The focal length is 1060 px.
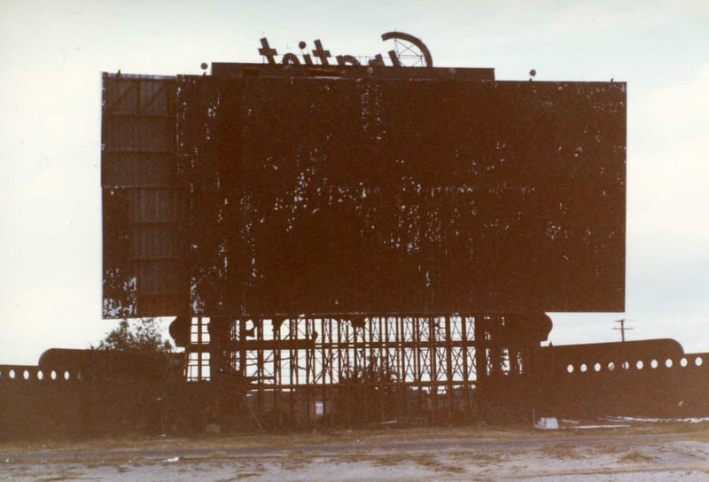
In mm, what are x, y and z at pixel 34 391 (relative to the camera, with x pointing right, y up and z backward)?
(-12722, -5965, -42156)

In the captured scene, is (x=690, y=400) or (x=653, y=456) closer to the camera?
(x=653, y=456)

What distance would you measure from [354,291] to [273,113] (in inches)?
325

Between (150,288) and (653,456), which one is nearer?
(653,456)

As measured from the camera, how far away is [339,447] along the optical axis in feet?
113

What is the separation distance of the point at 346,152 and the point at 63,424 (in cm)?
1608

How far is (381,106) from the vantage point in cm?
4525

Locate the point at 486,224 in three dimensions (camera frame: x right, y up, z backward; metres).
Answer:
(5.66, 0.71, -45.66)

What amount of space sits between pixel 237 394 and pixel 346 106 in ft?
43.5

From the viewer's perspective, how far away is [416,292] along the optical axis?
45.6 m

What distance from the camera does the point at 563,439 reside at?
114 feet

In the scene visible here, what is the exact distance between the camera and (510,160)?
4581 centimetres

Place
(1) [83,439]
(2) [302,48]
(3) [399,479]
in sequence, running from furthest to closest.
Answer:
(2) [302,48]
(1) [83,439]
(3) [399,479]

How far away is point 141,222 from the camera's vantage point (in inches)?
1754

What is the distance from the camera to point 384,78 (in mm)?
48188

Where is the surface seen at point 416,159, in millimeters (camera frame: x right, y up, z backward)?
(2669, 3464, -45344)

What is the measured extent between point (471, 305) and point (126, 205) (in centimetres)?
1528

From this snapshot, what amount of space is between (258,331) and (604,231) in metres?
15.9

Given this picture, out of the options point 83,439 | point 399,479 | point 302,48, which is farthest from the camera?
point 302,48

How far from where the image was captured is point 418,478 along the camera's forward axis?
75.2ft

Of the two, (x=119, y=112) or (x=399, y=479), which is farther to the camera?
(x=119, y=112)

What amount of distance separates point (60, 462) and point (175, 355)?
1826 centimetres

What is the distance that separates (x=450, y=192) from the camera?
45.5 m
